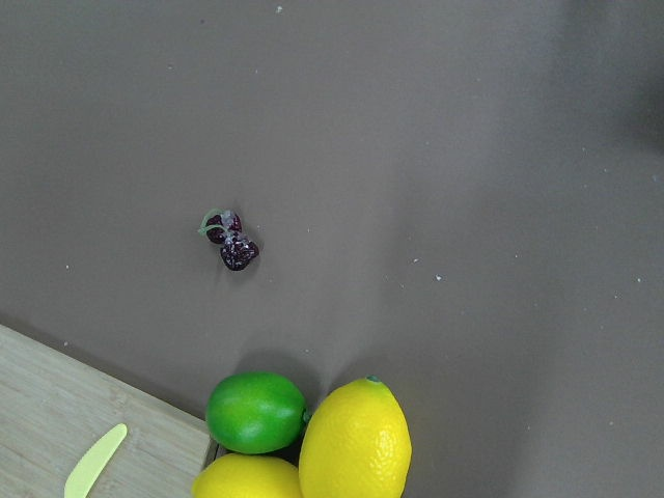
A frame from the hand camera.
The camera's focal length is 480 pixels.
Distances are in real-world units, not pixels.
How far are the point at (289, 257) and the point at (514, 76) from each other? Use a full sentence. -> A string stretched from the point at (289, 257) to the point at (514, 76) would measure 8.0 inches.
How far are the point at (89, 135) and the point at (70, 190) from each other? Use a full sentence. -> A string stretched from the point at (89, 135) to the point at (70, 190) would measure 2.1 inches.
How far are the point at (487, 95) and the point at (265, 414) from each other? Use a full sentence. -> A string stretched from the point at (487, 95) to the point at (265, 414) would measure 10.2 inches.
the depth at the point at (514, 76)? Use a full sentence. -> The range from the camera to the point at (514, 76) is 12.8 inches.
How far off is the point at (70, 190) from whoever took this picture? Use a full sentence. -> The z-distance from the camera to the point at (70, 190) is 17.1 inches.
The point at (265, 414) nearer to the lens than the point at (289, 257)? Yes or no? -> Yes.
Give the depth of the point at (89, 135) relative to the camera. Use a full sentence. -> Looking through the camera, the point at (89, 135) is about 17.1 inches away.
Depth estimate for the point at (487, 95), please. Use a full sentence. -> Judging by eye, the point at (487, 95) is 13.0 inches from the camera.
